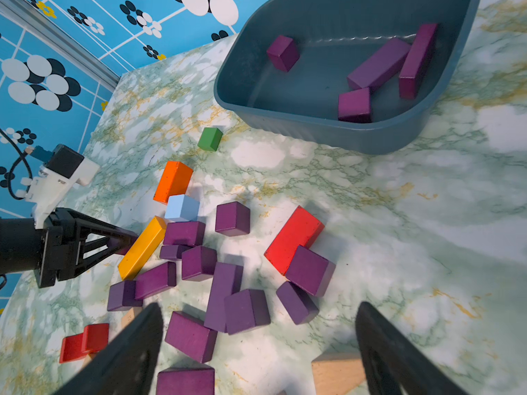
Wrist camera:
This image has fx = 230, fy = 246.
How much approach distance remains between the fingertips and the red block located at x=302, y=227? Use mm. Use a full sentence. In the pointing direction, the distance still to close between the jaws and the red block located at x=302, y=227 is 120 mm.
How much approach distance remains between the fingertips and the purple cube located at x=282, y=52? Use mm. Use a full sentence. In the pointing direction, the distance still to close between the jaws and the purple cube located at x=282, y=52 is 286 mm.
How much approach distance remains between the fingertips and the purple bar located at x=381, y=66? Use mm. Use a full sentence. In the pointing direction, the distance still to close between the jaws and the purple bar located at x=381, y=66 is 206 mm.
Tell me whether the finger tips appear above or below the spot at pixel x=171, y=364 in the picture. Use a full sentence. The finger tips appear above the spot at pixel x=171, y=364 in the picture.
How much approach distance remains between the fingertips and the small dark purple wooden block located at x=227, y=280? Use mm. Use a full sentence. In the pointing direction, the distance still to close between the jaws and the small dark purple wooden block located at x=227, y=280 is 111 mm.
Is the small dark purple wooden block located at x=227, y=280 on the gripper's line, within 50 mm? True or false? False.
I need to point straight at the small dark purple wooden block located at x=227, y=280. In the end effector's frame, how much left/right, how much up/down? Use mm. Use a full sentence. To line the gripper up with the small dark purple wooden block located at x=227, y=280 in its own frame, it should move 28 mm to the left and 105 mm down.
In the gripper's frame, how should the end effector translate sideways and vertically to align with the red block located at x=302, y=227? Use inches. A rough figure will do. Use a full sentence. In the tool frame, pointing the fingers straight at the red block located at x=302, y=227 calls for a shift of 2 in to the right and 2 in down.
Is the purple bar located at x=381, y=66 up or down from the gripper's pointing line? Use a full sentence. In the gripper frame, pointing straight at the purple bar located at x=381, y=66 requires the gripper to move up.
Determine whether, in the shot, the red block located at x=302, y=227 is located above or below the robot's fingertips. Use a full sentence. The red block located at x=302, y=227 appears above the robot's fingertips in the shot.
